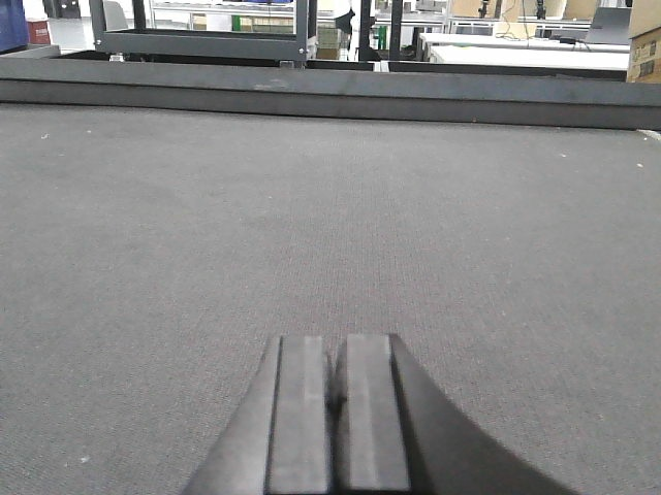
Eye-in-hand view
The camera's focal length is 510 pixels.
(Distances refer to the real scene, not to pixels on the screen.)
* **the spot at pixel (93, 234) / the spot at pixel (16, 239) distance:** 7 cm
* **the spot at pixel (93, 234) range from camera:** 49 cm
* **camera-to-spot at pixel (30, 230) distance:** 49 cm
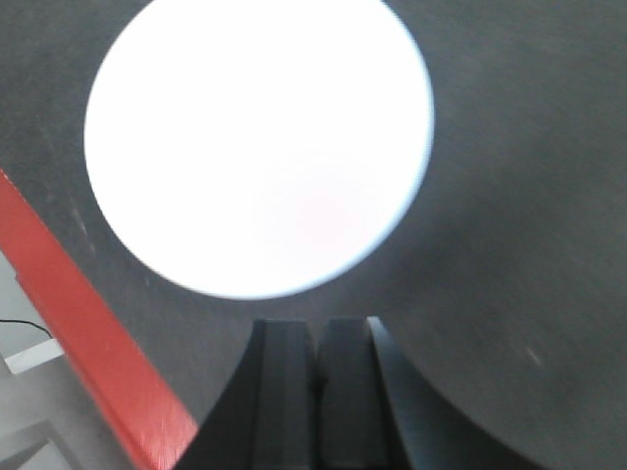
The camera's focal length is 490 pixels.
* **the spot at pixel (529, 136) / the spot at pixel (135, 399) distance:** 25 cm
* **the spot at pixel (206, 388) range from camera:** 26 cm
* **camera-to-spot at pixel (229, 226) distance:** 26 cm
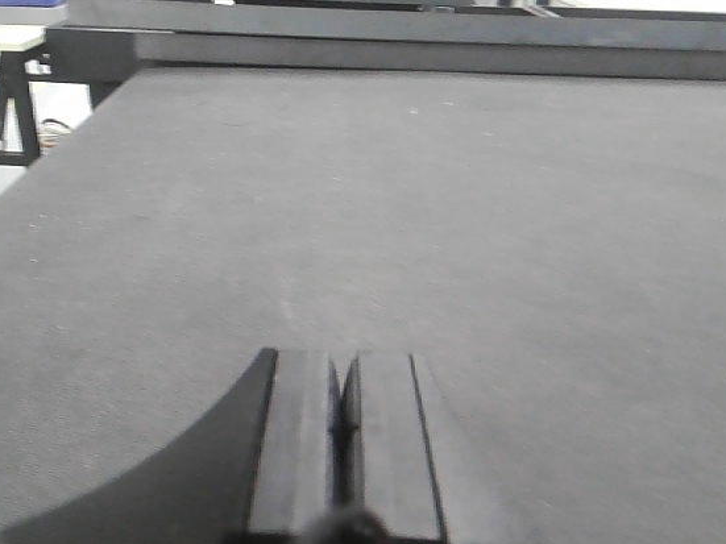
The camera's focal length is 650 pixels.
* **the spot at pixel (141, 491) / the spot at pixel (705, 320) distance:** 40 cm
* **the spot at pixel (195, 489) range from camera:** 7 cm
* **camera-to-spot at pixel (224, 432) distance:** 9 cm
